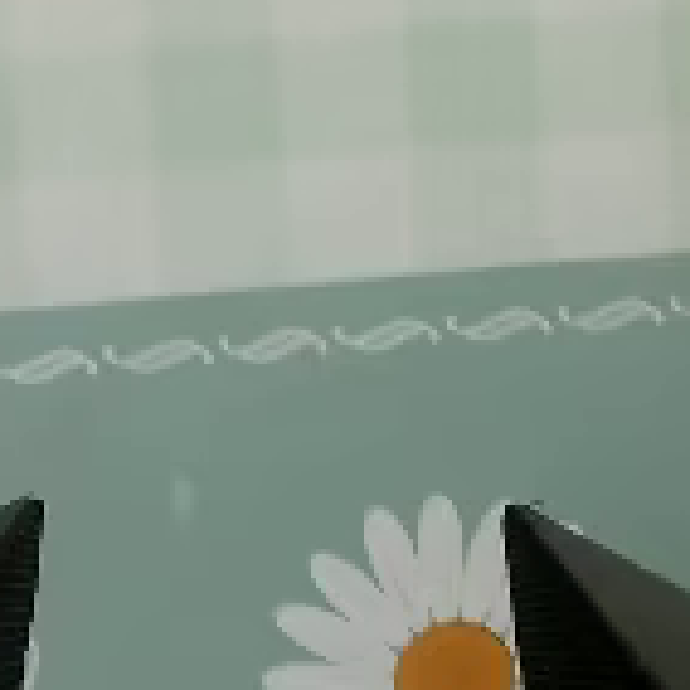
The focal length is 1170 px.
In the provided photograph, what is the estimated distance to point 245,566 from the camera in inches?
14.09

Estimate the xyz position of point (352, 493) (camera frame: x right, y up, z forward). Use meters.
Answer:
(0.002, -0.046, 0.360)

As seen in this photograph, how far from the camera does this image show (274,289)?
355mm

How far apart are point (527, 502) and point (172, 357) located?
0.390 feet

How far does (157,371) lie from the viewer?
0.352 meters

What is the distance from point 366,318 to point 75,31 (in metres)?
0.122

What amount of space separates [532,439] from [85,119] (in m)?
0.168

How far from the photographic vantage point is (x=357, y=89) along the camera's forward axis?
35.4 cm

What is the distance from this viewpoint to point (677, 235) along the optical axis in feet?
1.204

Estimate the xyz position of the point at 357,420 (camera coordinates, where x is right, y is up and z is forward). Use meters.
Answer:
(0.004, -0.023, 0.359)

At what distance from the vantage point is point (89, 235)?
0.349 meters

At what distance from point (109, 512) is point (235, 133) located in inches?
4.78

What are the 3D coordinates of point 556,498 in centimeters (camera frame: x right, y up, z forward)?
(6.6, -4.8, 36.7)

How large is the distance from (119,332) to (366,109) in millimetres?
101

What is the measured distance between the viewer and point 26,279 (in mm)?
347

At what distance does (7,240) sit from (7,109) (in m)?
0.039

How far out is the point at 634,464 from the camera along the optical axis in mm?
370

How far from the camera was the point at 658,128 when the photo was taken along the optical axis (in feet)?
1.194
